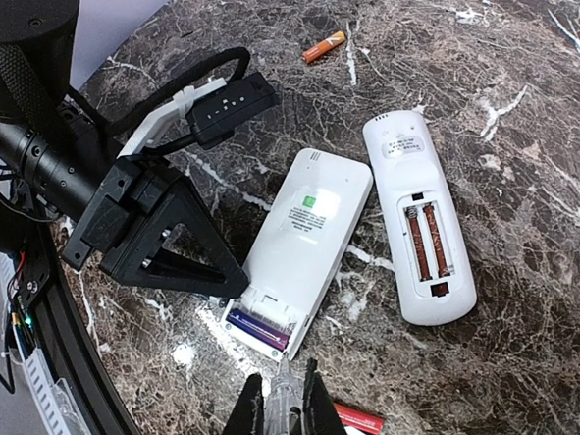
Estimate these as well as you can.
Question: Tell me the distance from the viewpoint to pixel (456, 390). Tell me briefly.
Answer: It's 0.164 meters away.

Question: I need to know: is pixel (74, 431) nearer the camera than pixel (542, 141) is? Yes or no?
Answer: No.

Question: In terms of distance to the camera, which is greater: the point at (306, 231) or pixel (140, 248)? Tell me briefly.
Answer: The point at (306, 231) is farther.

Question: quick check: pixel (26, 276) or the polished marble table at (527, 98) closer to cam? Tell me briefly.
Answer: The polished marble table at (527, 98) is closer.

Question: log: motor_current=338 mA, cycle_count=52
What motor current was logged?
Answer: The logged motor current was 338 mA.

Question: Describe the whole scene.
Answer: Two white remotes lie face down on a dark marble-patterned surface with their battery compartments open. A black robotic gripper reaches in from the left over one of them, and an orange battery lies loose near the top. The dark fingers of another gripper show at the bottom edge, next to a red object.

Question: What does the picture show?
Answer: It shows a black robotic gripper at one of two white remotes with open battery compartments on a dark marble-patterned surface.

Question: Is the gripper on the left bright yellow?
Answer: No, the gripper on the left is black.

